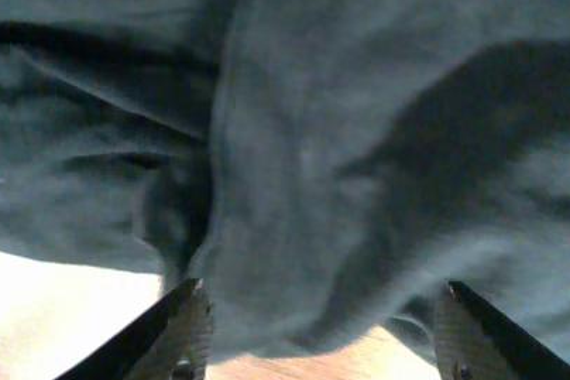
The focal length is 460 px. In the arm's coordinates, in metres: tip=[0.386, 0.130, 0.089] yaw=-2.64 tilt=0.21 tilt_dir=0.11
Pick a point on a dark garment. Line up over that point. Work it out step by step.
Dark garment: pixel (368, 88)
Going straight down, the gripper lands at: (362, 169)
Error right in the image ~ 0.001 m
Error up in the image ~ 0.028 m
Image right, in the arm's axes = (cos(yaw), sin(yaw)) = (cos(-2.64), sin(-2.64)) = (-0.877, -0.481)
Image up, in the arm's axes = (-sin(yaw), cos(yaw)) = (0.481, -0.877)
Move = error right * image right + error up * image up = 0.001 * (-0.877, -0.481) + 0.028 * (0.481, -0.877) = (0.013, -0.025) m
New position = tip + move = (0.386, 0.130) + (0.013, -0.025) = (0.399, 0.105) m
Length of the move = sqrt(0.013**2 + (-0.025)**2) = 0.028 m
Lined up before moving (within 0.02 m)? 0.028 >= 0.02, so no
